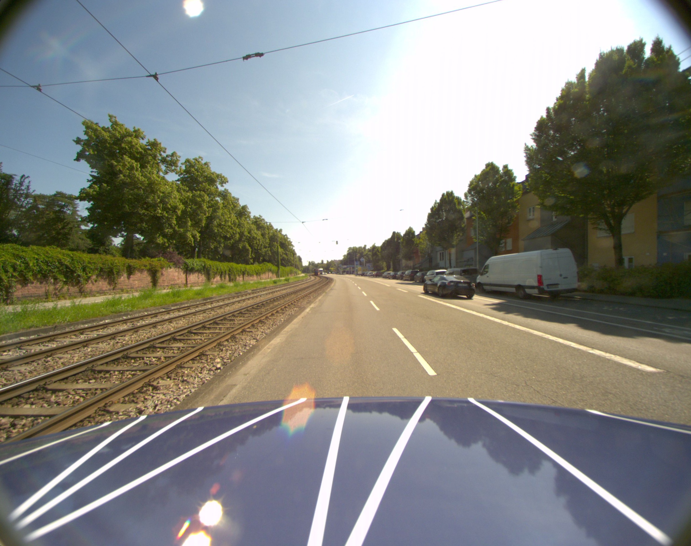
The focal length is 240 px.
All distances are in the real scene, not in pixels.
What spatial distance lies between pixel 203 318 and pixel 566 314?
46.3 ft

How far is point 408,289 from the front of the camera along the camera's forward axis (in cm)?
2005

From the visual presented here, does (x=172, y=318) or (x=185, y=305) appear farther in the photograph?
(x=185, y=305)

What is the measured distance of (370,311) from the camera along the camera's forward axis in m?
9.94

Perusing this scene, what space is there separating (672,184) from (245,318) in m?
20.1

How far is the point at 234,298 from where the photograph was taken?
52.4 feet

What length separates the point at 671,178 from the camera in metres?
11.8

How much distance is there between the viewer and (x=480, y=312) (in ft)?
29.5

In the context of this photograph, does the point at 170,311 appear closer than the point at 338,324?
No

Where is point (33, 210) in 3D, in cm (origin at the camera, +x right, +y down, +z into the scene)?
(-2433, -506, 1884)

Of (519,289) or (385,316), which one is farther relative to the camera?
(519,289)

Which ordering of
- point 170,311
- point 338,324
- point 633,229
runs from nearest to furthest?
point 338,324 → point 170,311 → point 633,229

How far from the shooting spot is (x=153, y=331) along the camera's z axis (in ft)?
24.2

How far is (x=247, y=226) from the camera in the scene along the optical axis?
46.3 m

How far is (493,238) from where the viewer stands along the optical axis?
968 inches

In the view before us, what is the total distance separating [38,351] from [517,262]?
19.1 meters

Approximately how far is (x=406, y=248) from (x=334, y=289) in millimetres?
34736

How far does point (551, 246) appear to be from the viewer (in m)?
18.4

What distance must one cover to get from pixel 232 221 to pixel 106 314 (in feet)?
93.5

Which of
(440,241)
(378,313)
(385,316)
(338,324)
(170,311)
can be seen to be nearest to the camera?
(338,324)

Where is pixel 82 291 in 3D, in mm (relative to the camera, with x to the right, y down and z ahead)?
(-15356, 939, 14110)

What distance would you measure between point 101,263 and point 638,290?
96.2ft

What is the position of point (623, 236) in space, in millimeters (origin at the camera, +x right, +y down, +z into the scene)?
(18037, -2571, 15829)
